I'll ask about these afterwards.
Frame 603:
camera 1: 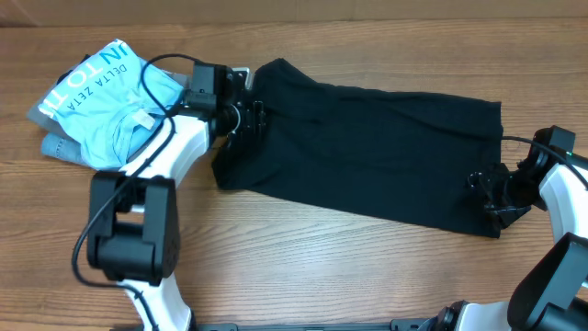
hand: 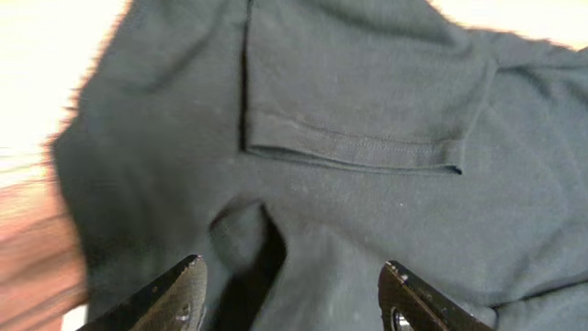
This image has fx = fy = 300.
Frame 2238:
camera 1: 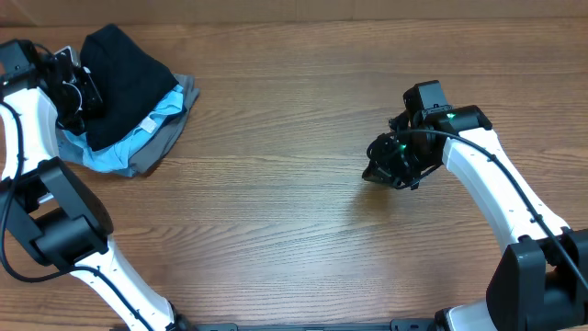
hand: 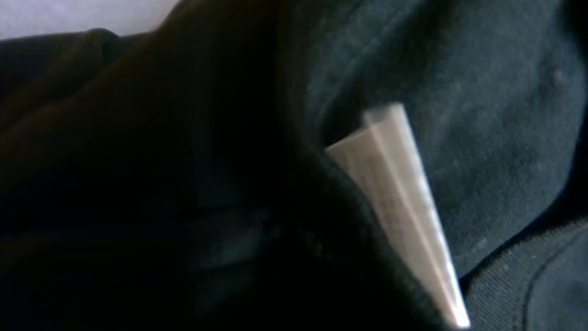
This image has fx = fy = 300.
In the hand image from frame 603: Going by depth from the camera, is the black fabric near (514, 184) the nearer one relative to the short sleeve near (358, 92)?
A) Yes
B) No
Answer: B)
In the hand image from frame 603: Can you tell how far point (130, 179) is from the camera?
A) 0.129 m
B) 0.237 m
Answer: A)
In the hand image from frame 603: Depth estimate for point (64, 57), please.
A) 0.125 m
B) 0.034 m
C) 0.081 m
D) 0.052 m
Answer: A)
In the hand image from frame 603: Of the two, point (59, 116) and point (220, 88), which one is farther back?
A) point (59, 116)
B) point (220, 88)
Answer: B)
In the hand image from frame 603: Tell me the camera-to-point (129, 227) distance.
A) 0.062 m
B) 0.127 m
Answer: B)
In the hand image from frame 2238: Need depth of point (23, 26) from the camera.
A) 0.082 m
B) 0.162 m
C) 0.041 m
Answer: B)
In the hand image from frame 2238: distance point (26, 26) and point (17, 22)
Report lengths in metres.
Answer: 0.004 m.
